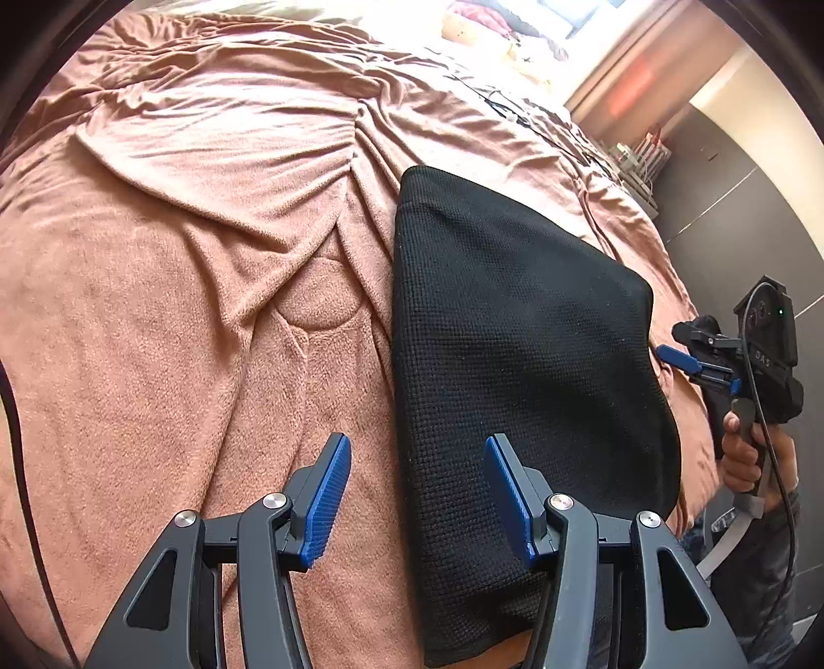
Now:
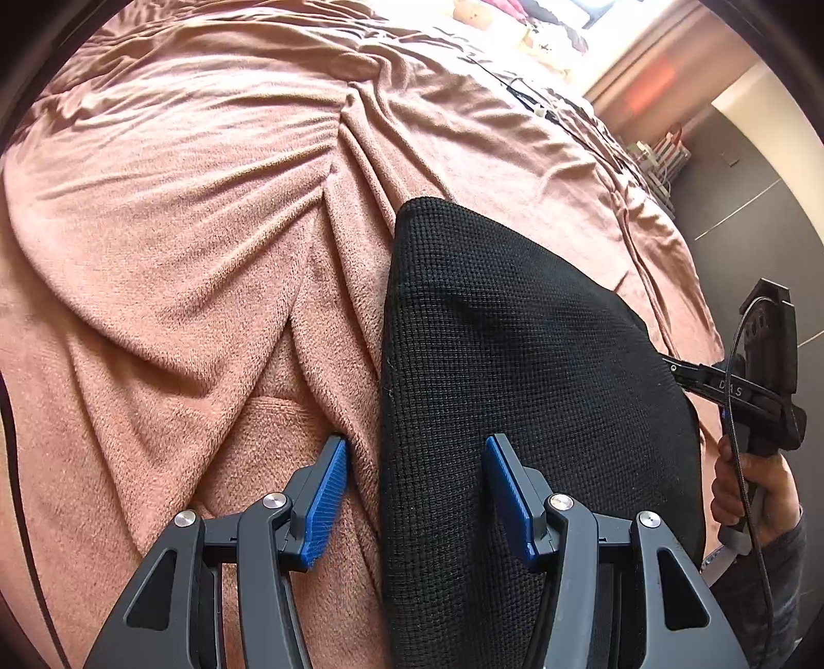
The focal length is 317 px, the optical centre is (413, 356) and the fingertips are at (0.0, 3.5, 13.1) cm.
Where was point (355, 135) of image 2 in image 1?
[367, 135]
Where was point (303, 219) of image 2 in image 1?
[339, 181]
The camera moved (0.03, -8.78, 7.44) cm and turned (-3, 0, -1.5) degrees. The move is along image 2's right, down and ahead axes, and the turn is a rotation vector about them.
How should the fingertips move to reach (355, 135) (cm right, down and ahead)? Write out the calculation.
In image 1: (367, 135)
Lens distortion: too large to triangulate
Estimated depth ≈ 19.0 cm
Right of the camera ≈ -4.3 cm
Down from the camera ≈ -16.3 cm
Offset = (right, down, depth) − fingertips = (-4.3, -16.3, 19.0) − (0.0, 3.5, 13.1) = (-4.3, -19.8, 5.9) cm
Between the fingers? no
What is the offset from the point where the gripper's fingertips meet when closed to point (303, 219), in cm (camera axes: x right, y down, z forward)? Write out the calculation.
In image 1: (339, 181)
Lens distortion: too large to triangulate
Estimated depth ≈ 14.7 cm
Right of the camera ≈ -5.7 cm
Down from the camera ≈ -7.1 cm
Offset = (right, down, depth) − fingertips = (-5.7, -7.1, 14.7) − (0.0, 3.5, 13.1) = (-5.7, -10.6, 1.6) cm
Between the fingers? no
